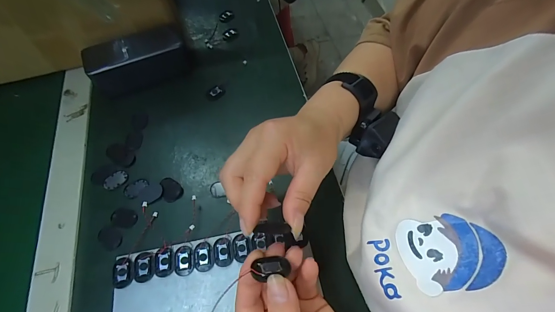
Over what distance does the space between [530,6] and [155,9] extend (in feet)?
1.332

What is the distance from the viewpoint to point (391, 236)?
228mm

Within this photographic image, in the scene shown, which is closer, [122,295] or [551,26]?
[551,26]

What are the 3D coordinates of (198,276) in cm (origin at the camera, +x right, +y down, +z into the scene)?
(-7.8, 12.0, 27.4)

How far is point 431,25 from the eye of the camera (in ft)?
0.851

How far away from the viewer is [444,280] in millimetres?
190

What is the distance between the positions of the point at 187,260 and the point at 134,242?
63 millimetres

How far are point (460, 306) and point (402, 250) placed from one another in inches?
2.03

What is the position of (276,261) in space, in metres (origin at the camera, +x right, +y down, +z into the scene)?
(0.000, 0.076, 0.198)

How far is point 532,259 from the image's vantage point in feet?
0.517

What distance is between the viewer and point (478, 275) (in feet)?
0.585

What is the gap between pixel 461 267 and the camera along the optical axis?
7.38 inches

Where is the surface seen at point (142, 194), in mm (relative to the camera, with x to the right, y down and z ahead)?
(-156, 44, 318)

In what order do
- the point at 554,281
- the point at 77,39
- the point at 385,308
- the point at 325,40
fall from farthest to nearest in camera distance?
1. the point at 325,40
2. the point at 77,39
3. the point at 385,308
4. the point at 554,281

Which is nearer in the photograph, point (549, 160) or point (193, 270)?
point (549, 160)

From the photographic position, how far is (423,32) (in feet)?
0.882

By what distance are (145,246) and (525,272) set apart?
0.311 metres

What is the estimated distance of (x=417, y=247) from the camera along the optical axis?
0.690 feet

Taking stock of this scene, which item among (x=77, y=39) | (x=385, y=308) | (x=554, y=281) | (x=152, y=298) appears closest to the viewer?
(x=554, y=281)

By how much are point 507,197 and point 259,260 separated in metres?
0.167

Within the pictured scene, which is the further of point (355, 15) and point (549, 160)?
point (355, 15)

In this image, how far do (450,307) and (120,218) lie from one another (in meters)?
0.317

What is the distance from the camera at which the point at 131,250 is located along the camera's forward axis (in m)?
0.287
